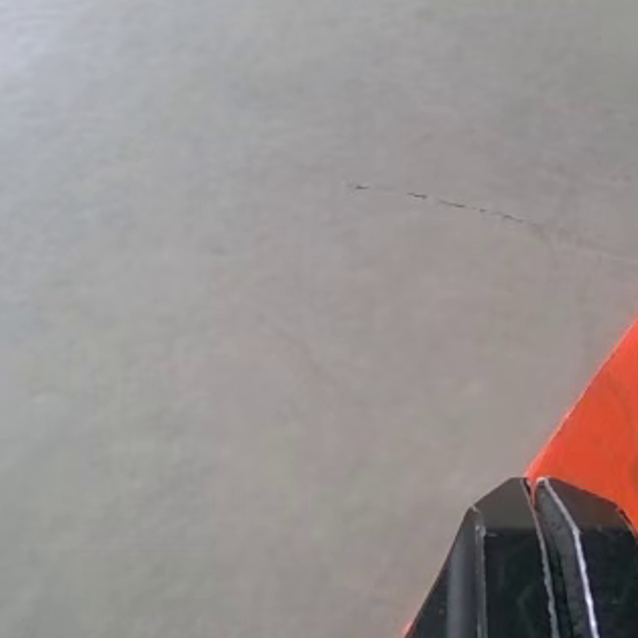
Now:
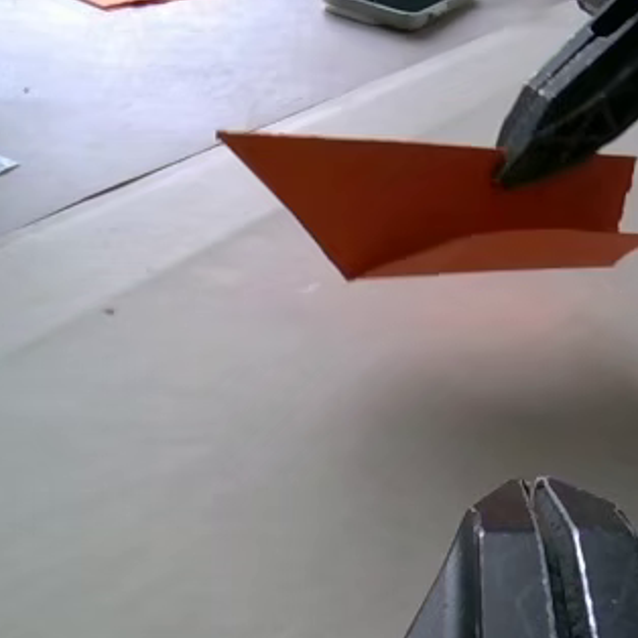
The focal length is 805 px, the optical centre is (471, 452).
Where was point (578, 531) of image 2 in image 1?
on the gripper
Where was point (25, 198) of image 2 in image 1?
out of view
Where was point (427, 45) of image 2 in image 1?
out of view
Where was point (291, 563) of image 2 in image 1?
out of view
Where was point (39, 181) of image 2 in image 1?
out of view
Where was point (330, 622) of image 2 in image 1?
out of view
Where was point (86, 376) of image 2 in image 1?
out of view
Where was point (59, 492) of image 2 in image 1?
out of view
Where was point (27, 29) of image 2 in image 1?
out of view
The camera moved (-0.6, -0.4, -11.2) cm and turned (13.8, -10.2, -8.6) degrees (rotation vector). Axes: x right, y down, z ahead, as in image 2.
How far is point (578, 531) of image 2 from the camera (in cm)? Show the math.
Same point in image 1: it moves with the camera, so can't triangulate
Depth by eye ~ 7.6 cm
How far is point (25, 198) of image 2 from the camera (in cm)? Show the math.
Same point in image 1: out of view, so can't triangulate
Depth by eye ~ 30.8 cm
